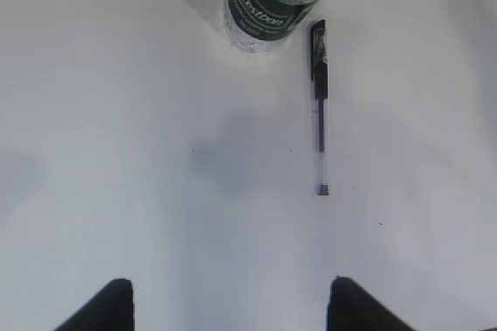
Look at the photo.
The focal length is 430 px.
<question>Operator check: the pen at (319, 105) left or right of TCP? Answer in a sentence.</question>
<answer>With the gripper as reference, the pen at (319, 105) sits to the right.</answer>
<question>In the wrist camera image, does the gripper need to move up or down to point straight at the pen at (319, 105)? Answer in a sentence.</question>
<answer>In the camera picture, the vertical way to aim at the pen at (319, 105) is up.</answer>
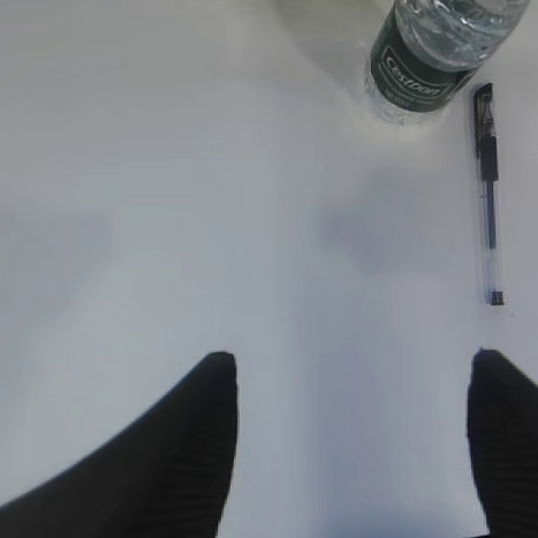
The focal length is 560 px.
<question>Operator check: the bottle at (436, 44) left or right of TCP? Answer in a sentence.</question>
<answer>With the gripper as reference, the bottle at (436, 44) sits to the right.</answer>
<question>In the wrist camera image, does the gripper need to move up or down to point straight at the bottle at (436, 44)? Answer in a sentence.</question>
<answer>In the camera picture, the vertical way to aim at the bottle at (436, 44) is up.</answer>
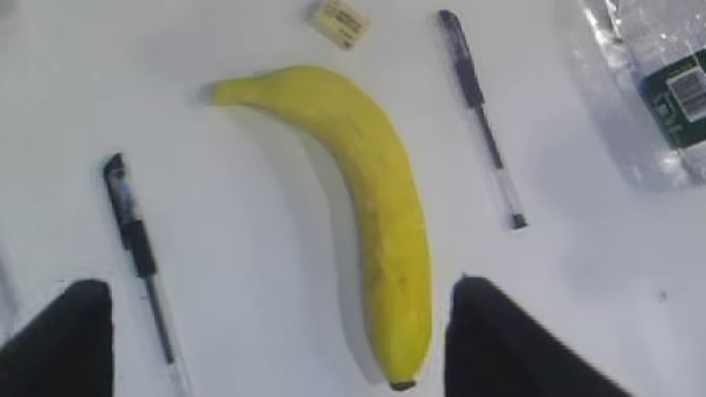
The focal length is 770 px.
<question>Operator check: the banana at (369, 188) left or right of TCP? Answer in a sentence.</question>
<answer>With the gripper as reference, the banana at (369, 188) sits to the right.</answer>
